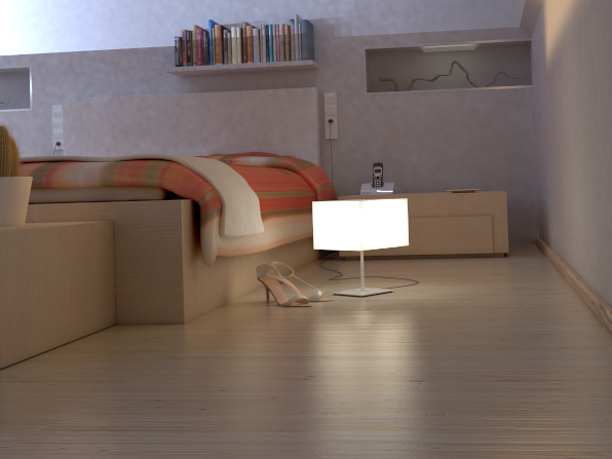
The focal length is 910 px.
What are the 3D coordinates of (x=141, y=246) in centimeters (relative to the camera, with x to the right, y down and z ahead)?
(-48, 5, 269)

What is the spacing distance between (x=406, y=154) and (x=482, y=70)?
78 centimetres

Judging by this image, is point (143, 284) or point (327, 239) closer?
point (143, 284)

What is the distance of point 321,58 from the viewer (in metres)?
5.61

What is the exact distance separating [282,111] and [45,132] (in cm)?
161

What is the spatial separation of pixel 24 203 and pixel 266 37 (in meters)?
3.20

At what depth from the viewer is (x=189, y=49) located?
219 inches

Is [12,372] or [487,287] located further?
[487,287]

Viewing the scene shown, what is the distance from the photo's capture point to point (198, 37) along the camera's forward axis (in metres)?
5.55

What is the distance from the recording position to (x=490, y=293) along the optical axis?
3118 mm

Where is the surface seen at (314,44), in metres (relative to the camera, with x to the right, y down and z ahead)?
(0.05, -1.15, 5.62)

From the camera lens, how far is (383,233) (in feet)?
10.4

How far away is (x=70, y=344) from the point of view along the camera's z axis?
2400 millimetres

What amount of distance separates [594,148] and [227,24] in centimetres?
358

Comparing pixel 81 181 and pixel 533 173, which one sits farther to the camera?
pixel 533 173

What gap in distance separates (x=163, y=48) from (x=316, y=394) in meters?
4.45

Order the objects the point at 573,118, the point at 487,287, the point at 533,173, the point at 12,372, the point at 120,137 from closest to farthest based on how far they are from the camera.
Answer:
1. the point at 12,372
2. the point at 573,118
3. the point at 487,287
4. the point at 533,173
5. the point at 120,137

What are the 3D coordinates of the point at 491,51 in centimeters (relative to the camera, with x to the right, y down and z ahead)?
(118, -113, 570)

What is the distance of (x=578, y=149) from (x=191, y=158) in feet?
4.19

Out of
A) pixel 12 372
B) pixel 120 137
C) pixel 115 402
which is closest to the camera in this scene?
pixel 115 402

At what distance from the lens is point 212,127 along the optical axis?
18.6ft

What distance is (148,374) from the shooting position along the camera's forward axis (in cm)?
197

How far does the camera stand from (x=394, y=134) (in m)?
5.55
